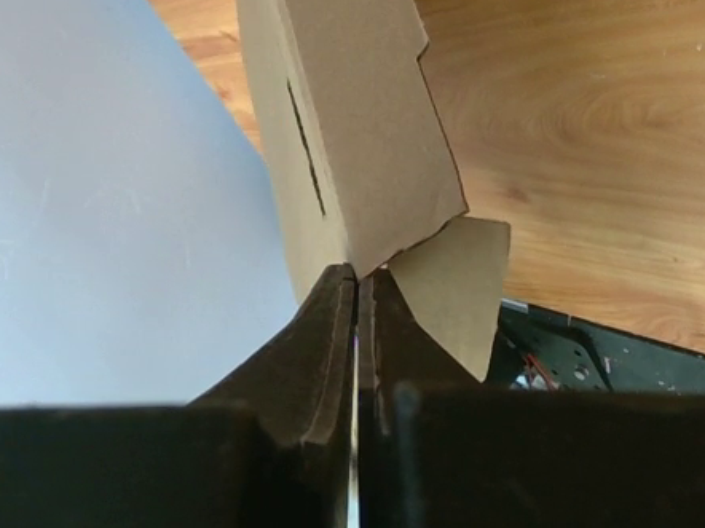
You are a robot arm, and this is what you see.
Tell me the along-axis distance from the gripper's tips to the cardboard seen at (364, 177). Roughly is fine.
2 centimeters
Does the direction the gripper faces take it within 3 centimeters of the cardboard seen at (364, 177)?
yes
